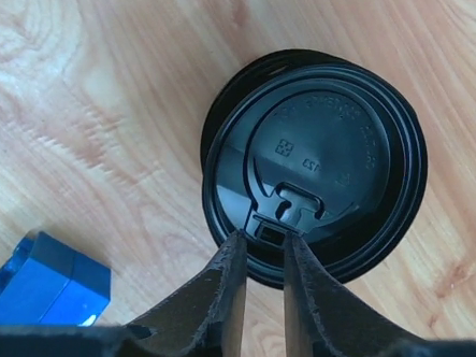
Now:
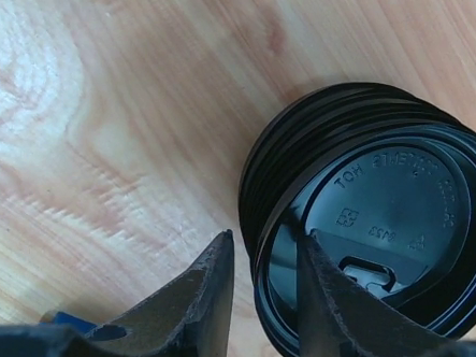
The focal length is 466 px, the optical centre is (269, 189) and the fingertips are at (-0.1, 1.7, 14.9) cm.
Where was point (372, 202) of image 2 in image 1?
[305, 137]
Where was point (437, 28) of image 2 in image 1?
[376, 20]
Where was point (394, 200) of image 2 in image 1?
[324, 137]
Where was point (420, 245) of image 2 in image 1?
[346, 182]
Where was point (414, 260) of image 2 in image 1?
[341, 195]
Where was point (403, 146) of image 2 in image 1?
[331, 92]
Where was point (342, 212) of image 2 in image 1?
[279, 142]
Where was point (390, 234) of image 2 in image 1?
[320, 168]
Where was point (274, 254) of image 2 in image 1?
[223, 172]
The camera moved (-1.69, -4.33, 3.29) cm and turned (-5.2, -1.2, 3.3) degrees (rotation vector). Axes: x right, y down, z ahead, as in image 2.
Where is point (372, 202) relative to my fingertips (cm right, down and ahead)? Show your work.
In image 1: (305, 137)
Lens distortion: small
Corrected for the turn = (305, 137) rotated by (5.2, 1.2, -3.3) degrees = (311, 91)
Disparity in y = 91 − 202 = -111 px
Pixels from centre = 91 − 189 = -98 px
Depth = (focal length × move down − pixels from centre × move ahead) ÷ disparity = (466 × (-4.33) − (-98) × 3.29) ÷ (-111) = (-2017.78 − (-322.42)) ÷ (-111) = -1695.36 ÷ (-111) = 15.3 cm
Right of the camera = (x − centre x) × depth ÷ focal length = (372 − 269) × 15.3 ÷ 466 = 3.4 cm
Down from the camera = (y − centre y) × depth ÷ focal length = (202 − 189) × 15.3 ÷ 466 = 0.4 cm
Offset = (right, down, depth) − fingertips = (3.4, 0.4, 15.3) − (-0.1, 1.7, 14.9) = (3.5, -1.3, 0.4) cm
Between the fingers? maybe
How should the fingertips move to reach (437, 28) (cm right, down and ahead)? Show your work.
In image 1: (376, 20)
Lens distortion: small
Corrected for the turn = (376, 20) rotated by (5.2, 1.2, -3.3) degrees = (379, -37)
Disparity in y = -37 − 28 = -65 px
Pixels from centre = -37 − 189 = -226 px
Depth = (focal length × move down − pixels from centre × move ahead) ÷ disparity = (466 × (-4.33) − (-226) × 3.29) ÷ (-65) = (-2017.78 − (-743.54)) ÷ (-65) = -1274.24 ÷ (-65) = 19.6 cm
Right of the camera = (x − centre x) × depth ÷ focal length = (437 − 269) × 19.6 ÷ 466 = 7.1 cm
Down from the camera = (y − centre y) × depth ÷ focal length = (28 − 189) × 19.6 ÷ 466 = -6.8 cm
Offset = (right, down, depth) − fingertips = (7.1, -6.8, 19.6) − (-0.1, 1.7, 14.9) = (7.2, -8.5, 4.7) cm
Between the fingers? no
